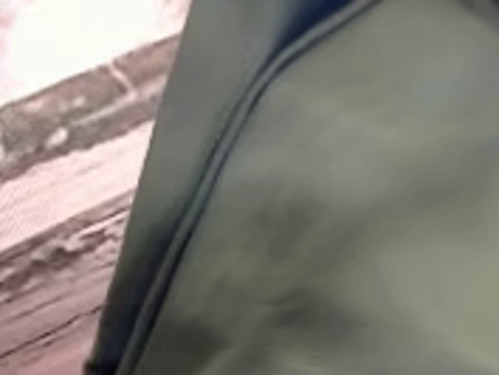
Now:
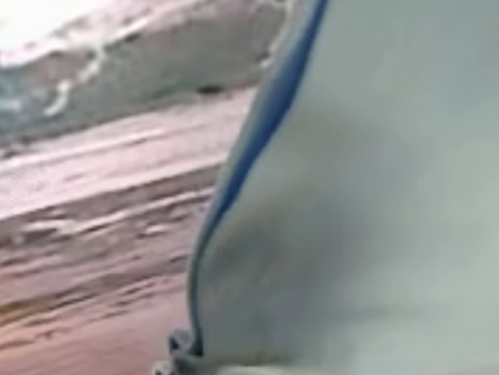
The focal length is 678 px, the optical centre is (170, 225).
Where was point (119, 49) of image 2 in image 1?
out of view
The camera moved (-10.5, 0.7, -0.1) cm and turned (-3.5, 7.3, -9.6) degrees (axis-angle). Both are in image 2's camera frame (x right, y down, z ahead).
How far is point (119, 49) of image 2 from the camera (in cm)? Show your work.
Match in image 1: out of view, so can't triangulate
Estimated depth ~ 14.1 cm
